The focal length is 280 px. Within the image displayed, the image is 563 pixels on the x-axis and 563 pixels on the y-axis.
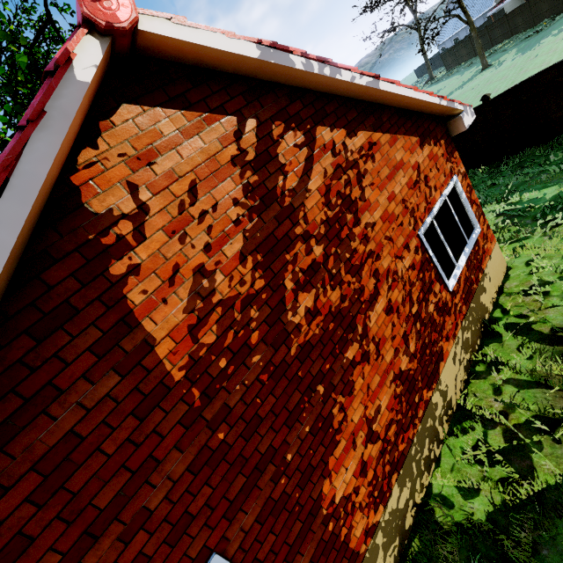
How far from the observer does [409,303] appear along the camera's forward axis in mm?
4590

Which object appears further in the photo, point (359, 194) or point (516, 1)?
point (516, 1)

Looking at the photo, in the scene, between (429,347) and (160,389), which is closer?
(160,389)

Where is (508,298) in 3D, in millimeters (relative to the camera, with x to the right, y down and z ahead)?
(4988, 378, 6199)

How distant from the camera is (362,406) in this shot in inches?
151

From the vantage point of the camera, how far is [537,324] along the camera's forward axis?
5.39 meters

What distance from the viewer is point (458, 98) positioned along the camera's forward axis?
24.3m

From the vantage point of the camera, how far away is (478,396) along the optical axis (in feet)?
16.6

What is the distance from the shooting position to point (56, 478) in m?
2.07

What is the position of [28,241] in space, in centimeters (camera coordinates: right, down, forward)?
(-186, -29, 207)

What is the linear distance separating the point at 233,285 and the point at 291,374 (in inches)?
48.9

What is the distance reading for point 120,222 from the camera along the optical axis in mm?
2412

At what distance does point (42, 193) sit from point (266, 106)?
2.49 metres

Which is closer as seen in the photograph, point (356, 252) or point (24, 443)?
point (24, 443)

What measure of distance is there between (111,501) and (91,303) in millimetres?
1578

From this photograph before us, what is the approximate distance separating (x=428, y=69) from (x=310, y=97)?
186 feet

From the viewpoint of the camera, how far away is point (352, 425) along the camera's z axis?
12.2ft

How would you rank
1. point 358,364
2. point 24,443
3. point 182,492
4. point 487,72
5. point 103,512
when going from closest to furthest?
point 24,443 < point 103,512 < point 182,492 < point 358,364 < point 487,72

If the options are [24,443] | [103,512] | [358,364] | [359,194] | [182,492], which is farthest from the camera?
[359,194]

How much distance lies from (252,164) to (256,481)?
134 inches

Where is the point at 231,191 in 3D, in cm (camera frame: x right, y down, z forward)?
(-53, -96, 300)

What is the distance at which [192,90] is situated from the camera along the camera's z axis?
284 centimetres

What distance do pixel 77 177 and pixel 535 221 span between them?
991cm
